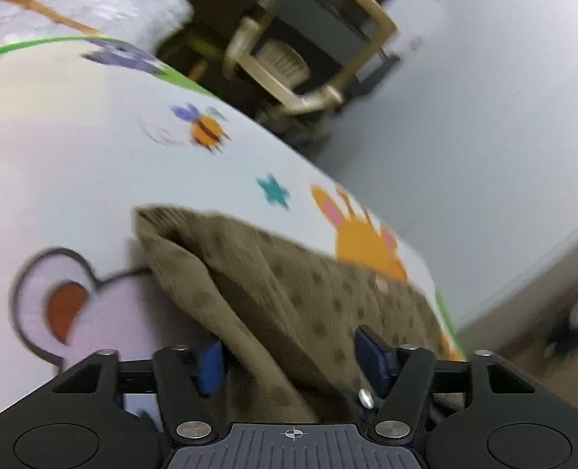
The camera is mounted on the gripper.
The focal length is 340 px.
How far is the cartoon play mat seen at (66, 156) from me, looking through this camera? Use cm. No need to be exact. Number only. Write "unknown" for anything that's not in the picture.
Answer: 21
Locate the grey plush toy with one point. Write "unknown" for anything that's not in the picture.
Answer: unknown
